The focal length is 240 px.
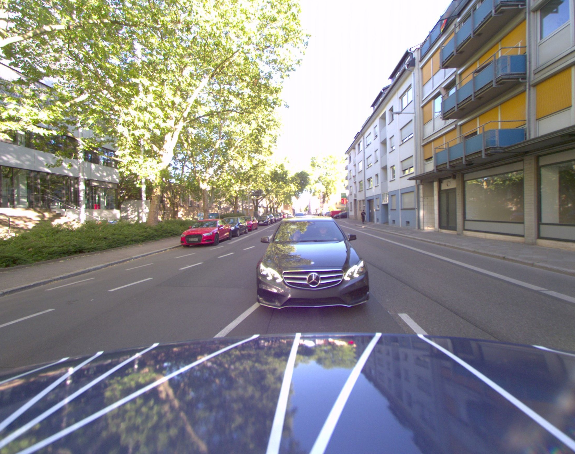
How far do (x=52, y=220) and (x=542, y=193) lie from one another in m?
25.8

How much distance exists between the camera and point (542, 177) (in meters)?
8.12

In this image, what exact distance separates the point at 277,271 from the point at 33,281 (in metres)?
7.55

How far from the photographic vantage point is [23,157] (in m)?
19.2

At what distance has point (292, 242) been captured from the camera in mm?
5870

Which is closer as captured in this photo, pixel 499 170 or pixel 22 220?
pixel 499 170

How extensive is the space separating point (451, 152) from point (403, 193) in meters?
9.10

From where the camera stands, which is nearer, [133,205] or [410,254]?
[410,254]

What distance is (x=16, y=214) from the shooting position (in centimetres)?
1507

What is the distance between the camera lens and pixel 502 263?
23.7ft

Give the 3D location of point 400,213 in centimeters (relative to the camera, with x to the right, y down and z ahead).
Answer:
(1009, -120, 2048)

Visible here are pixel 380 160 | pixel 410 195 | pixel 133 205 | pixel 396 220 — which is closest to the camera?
pixel 410 195

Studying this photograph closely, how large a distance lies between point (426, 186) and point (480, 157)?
7.37 metres

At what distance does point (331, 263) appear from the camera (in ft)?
12.5

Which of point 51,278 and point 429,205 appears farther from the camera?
point 429,205

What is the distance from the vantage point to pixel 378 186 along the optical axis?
26.2 m

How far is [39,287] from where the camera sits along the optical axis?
6.49m

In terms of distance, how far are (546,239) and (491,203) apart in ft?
15.4

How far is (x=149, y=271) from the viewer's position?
797 cm

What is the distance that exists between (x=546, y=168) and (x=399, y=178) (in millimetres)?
12741

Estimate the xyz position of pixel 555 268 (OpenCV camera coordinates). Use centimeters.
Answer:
(720, 111, 605)

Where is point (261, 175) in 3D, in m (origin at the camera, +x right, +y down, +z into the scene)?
(-3.62, -7.74, 35.12)

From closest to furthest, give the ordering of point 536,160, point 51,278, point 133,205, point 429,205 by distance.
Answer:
point 51,278 < point 536,160 < point 429,205 < point 133,205
